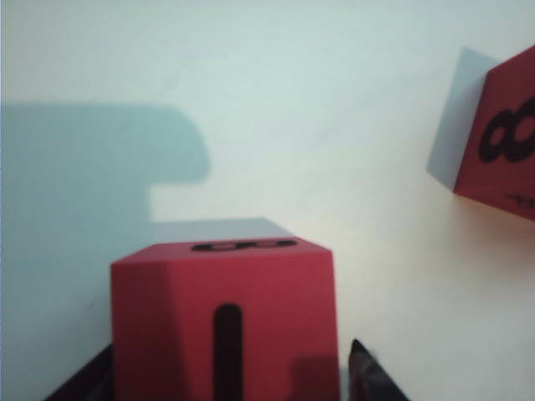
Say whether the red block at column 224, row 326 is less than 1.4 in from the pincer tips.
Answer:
yep
